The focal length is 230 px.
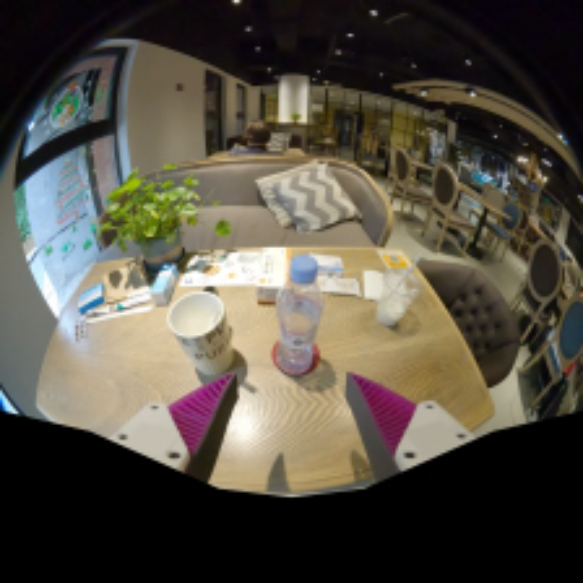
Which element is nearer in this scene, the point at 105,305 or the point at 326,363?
the point at 326,363

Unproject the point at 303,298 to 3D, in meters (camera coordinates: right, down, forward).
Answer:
(0.011, 0.009, 0.253)

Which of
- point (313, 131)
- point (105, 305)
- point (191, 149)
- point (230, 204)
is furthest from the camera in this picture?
point (313, 131)

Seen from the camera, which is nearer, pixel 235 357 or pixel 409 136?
pixel 235 357

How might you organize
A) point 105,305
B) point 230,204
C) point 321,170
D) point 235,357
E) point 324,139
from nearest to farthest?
point 235,357
point 105,305
point 321,170
point 230,204
point 324,139

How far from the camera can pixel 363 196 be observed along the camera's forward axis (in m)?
1.296

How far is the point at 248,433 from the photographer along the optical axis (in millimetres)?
299

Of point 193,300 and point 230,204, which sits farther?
point 230,204

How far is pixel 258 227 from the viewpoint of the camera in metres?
1.232

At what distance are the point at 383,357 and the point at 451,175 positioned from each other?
2268 millimetres

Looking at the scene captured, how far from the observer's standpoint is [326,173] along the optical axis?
126.1cm

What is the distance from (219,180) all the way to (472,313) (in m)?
1.631

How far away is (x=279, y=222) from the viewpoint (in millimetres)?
1275

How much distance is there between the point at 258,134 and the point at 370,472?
6.223 ft

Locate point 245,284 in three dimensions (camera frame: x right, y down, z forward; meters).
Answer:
(-0.117, -0.013, 0.558)

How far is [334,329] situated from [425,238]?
2682 millimetres

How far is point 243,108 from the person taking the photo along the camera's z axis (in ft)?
13.648

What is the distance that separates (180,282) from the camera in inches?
21.78

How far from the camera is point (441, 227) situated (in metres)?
2.834

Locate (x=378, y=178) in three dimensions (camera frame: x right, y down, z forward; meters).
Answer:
(2.042, -2.668, 4.671)

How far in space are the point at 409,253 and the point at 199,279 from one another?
2.214 m

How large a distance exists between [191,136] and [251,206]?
2.007m

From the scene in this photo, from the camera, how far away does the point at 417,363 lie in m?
0.402
